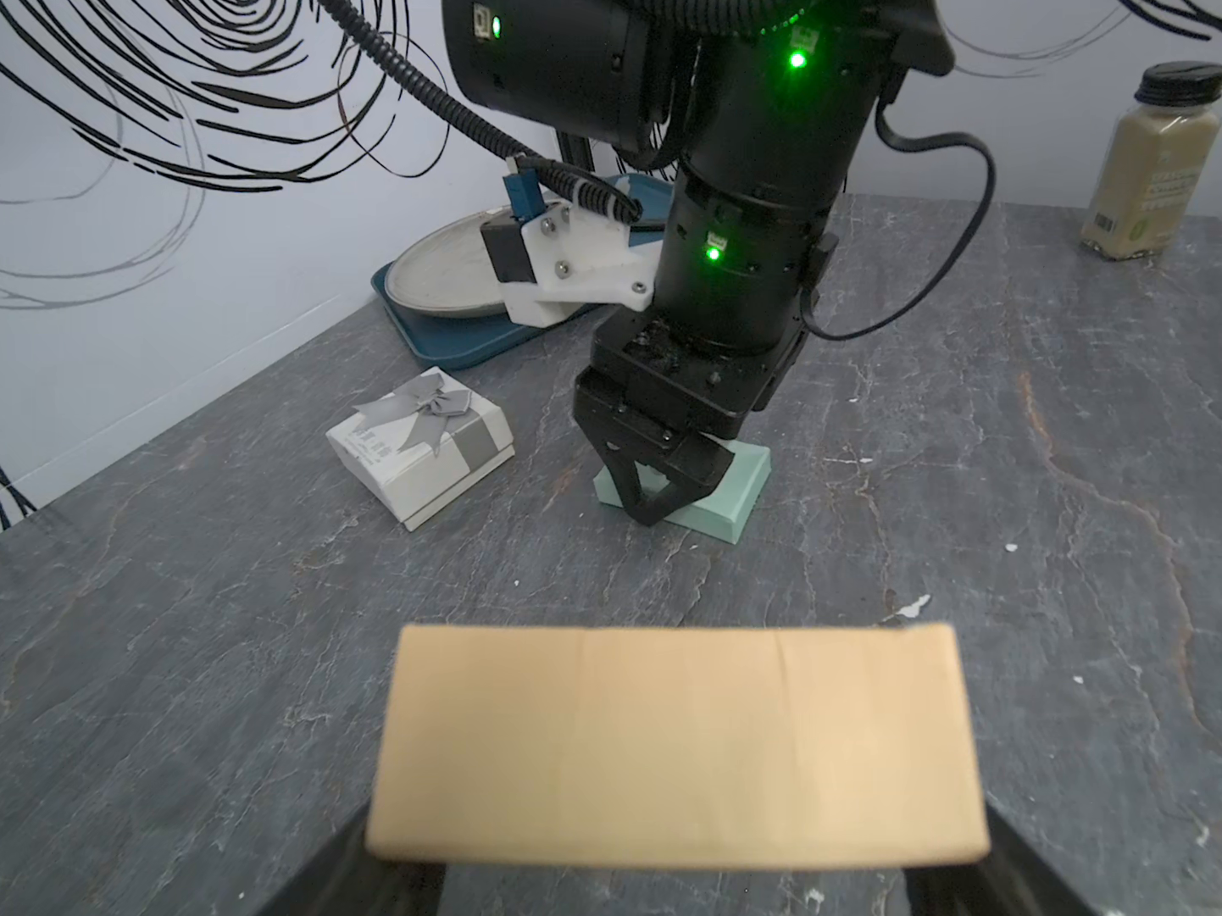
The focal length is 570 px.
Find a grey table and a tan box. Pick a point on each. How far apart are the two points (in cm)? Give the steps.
Grey table: pixel (1103, 544), depth ~ 25.1 cm
Tan box: pixel (675, 737), depth ~ 7.3 cm
Gap across the image ~ 18.8 cm
Depth gap = 25.1 - 7.3 = 17.8 cm
Distance = sqrt(gap across the image**2 + depth gap**2) = sqrt(18.8**2 + 17.8**2) = 25.9 cm
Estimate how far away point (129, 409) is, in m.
0.437
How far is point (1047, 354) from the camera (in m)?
0.347
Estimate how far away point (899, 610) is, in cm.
24.2
